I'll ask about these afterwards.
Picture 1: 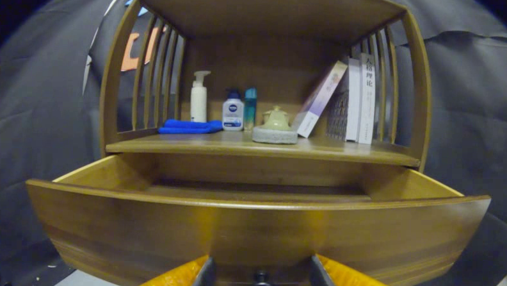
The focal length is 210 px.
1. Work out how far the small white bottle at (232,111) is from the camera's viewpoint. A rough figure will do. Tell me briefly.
Estimated at 59 cm.
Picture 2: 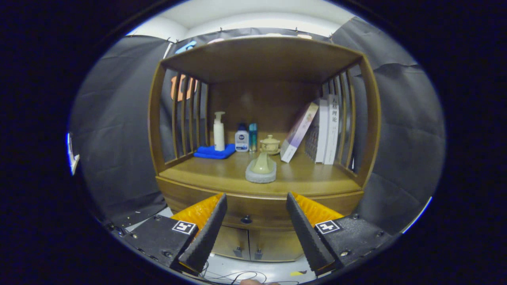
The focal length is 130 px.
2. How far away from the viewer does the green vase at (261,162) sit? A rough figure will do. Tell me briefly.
29 cm or so.
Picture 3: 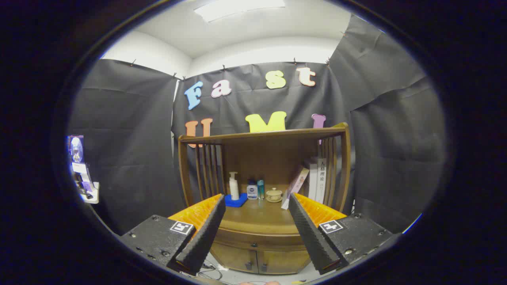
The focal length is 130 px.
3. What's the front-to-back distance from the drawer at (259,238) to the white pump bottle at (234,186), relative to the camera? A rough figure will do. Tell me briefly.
My estimate is 32 cm.
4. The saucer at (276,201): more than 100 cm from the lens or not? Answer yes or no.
no
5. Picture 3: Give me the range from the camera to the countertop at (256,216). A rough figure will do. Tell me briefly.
Somewhere near 47 cm.
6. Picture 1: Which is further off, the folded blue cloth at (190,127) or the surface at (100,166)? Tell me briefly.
The folded blue cloth at (190,127), by depth.
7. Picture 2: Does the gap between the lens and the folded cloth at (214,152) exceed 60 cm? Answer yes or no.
no
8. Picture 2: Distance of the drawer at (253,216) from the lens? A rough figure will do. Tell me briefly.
That's 24 cm.
